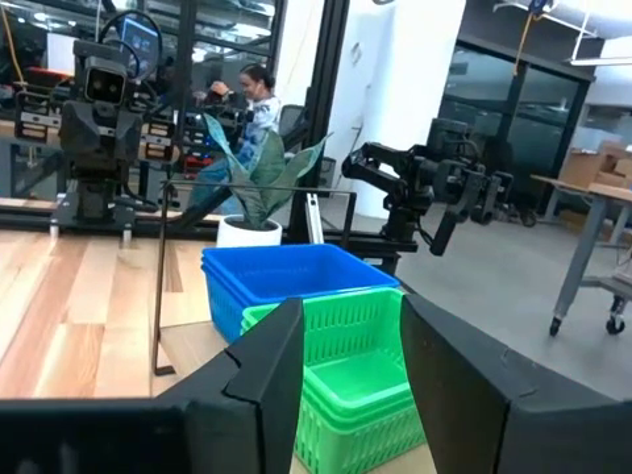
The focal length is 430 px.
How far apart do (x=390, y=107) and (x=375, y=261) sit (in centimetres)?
274.9

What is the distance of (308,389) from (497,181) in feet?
1.844

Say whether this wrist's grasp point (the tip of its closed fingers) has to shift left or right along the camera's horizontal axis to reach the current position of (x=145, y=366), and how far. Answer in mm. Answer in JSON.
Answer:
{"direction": "left", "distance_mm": 172}

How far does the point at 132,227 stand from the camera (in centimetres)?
71.3

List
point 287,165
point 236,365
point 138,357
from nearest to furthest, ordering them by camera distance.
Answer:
point 236,365
point 138,357
point 287,165

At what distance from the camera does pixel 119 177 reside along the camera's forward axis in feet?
2.246

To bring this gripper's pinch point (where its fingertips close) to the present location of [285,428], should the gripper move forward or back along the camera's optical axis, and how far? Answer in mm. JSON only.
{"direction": "back", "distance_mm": 33}

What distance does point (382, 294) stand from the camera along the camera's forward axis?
0.376 meters

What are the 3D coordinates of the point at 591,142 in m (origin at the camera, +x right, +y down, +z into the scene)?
(3.083, -1.052, 4.762)

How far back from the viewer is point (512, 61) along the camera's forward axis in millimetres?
4626

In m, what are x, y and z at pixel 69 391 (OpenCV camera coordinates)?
(-0.208, 0.130, 0.352)

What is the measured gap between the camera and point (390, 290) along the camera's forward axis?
37.9 centimetres

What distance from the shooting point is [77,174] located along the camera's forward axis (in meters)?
0.670

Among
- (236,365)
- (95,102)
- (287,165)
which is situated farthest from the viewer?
(287,165)

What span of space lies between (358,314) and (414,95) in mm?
3352

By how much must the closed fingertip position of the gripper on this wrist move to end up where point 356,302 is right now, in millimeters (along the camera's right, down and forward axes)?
(25, 35, 252)

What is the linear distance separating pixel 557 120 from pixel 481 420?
226.11 inches

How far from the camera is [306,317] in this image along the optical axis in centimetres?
33.4

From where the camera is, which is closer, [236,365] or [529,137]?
[236,365]

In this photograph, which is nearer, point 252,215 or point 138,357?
point 138,357

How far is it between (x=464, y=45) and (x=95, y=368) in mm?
4962

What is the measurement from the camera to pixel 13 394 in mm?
338

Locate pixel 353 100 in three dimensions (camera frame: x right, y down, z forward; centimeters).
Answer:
(32.2, -117.1, 367.8)

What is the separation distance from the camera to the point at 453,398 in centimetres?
7.5

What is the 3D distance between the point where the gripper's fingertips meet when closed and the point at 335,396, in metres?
0.131

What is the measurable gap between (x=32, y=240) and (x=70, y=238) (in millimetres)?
52

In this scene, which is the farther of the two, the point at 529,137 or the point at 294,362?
the point at 529,137
